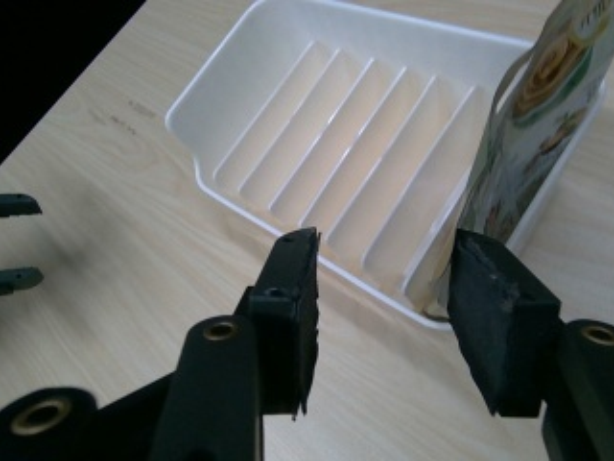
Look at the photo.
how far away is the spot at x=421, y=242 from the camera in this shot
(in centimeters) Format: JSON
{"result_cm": 26.3}
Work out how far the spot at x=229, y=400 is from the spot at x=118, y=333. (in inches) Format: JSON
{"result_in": 13.3}
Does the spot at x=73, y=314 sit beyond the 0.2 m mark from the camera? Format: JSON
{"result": true}
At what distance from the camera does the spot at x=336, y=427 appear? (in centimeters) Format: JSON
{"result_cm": 25.3}
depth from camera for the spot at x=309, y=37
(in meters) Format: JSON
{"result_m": 0.305}
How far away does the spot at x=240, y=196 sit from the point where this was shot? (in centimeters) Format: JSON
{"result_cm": 29.0}
